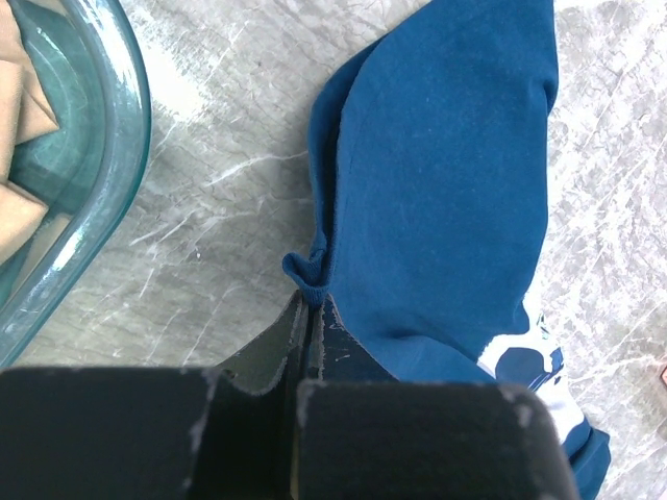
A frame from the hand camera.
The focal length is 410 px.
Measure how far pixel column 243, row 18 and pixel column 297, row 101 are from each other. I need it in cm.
5.4 centimeters or so.

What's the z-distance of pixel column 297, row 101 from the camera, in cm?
Its depth is about 25.5 centimeters.

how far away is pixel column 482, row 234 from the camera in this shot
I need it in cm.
It's about 33.0 centimeters away.

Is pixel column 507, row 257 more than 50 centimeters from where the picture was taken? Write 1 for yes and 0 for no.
0

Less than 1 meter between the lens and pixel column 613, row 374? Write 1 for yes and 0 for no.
1

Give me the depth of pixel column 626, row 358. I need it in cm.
It's roughly 50.3 centimeters from the lens.

